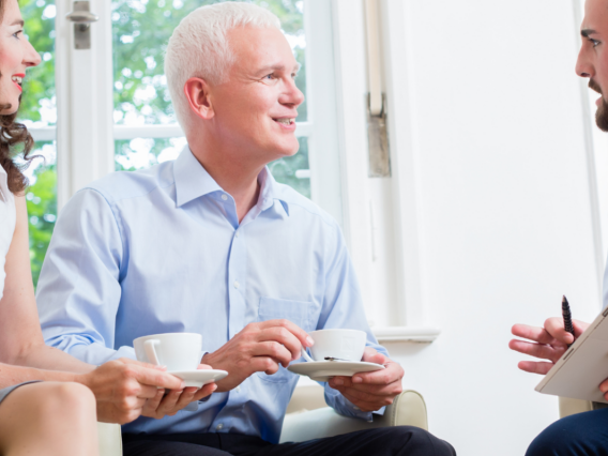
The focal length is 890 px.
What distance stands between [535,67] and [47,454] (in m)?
1.90

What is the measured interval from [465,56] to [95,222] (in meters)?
1.25

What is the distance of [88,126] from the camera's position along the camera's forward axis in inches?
95.0

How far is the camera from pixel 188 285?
5.79 ft

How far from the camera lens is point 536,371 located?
169cm

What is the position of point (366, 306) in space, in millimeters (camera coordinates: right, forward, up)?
(169, 2384, -211)

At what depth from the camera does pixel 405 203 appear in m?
2.41

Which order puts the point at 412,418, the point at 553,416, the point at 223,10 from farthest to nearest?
the point at 553,416 → the point at 223,10 → the point at 412,418

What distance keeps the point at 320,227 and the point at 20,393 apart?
894 millimetres

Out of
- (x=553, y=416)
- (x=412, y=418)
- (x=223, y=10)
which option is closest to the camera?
(x=412, y=418)

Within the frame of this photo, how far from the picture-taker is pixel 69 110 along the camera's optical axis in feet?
7.98

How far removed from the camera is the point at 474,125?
2492 mm

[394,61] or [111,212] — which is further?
[394,61]

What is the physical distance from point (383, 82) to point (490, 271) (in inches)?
23.8

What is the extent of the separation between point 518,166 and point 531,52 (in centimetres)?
34

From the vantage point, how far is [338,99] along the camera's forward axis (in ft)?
8.31

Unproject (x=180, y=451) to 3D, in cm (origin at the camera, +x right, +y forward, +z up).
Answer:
(-20, 146, -37)

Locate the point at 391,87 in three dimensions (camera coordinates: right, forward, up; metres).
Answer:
(0.24, 2.47, 0.39)

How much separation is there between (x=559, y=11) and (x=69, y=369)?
1797 millimetres

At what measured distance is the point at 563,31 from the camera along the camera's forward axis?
2.57 m

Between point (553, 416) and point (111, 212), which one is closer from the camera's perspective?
point (111, 212)

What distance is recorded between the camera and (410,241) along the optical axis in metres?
2.39

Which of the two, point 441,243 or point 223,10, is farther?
point 441,243
